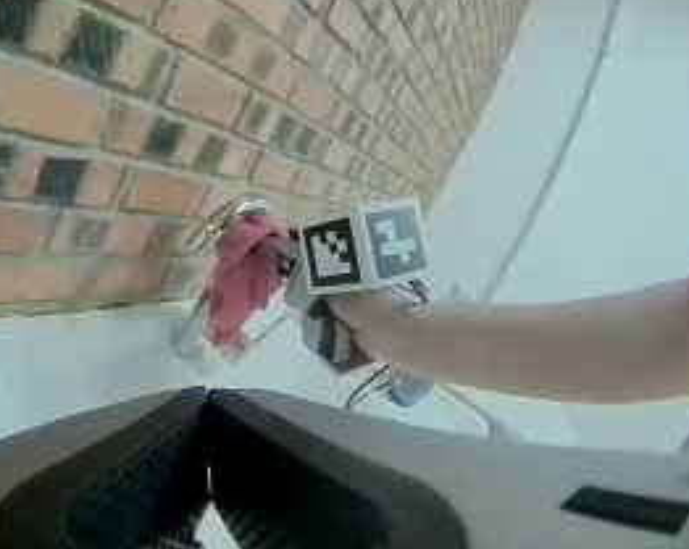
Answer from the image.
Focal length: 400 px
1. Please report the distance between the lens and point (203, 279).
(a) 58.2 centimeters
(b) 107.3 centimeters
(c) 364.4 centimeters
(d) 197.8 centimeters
(a) 58.2 centimeters
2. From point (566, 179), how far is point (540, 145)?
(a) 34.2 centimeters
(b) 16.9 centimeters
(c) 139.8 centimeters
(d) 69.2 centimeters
(b) 16.9 centimeters
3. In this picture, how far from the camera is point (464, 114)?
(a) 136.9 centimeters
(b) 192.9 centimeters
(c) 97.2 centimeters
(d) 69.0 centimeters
(a) 136.9 centimeters
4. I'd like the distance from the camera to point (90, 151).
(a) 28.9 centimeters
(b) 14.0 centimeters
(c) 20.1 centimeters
(a) 28.9 centimeters
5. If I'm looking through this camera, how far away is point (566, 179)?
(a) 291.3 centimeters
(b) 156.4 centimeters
(b) 156.4 centimeters
